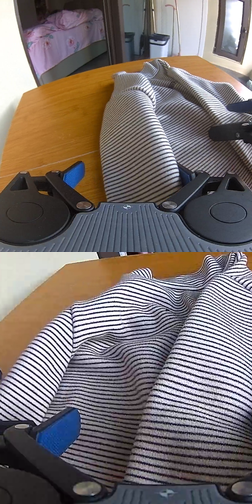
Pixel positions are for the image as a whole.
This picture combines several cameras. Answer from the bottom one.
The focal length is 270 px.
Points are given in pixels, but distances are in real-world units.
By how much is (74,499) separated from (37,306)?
385 millimetres

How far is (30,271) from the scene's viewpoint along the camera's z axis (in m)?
0.54

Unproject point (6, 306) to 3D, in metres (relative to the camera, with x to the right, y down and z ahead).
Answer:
(-0.280, -0.156, 0.565)

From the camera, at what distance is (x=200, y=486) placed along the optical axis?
58mm

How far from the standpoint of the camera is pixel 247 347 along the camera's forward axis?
165 mm

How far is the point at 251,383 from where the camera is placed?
14.4 centimetres

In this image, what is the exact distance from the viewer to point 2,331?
384 millimetres

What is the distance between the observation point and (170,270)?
0.33m

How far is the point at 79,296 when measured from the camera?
14.50 inches

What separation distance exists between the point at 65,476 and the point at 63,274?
0.46 meters

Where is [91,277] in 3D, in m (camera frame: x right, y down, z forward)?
(-0.057, -0.154, 0.400)

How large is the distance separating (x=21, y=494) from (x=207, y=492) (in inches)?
1.72

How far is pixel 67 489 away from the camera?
62 millimetres

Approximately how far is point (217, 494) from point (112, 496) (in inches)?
0.95

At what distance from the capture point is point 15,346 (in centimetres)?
33.1

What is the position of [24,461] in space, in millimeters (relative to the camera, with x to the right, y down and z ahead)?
(-31, 25, 74)

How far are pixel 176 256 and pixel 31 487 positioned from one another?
1.226ft
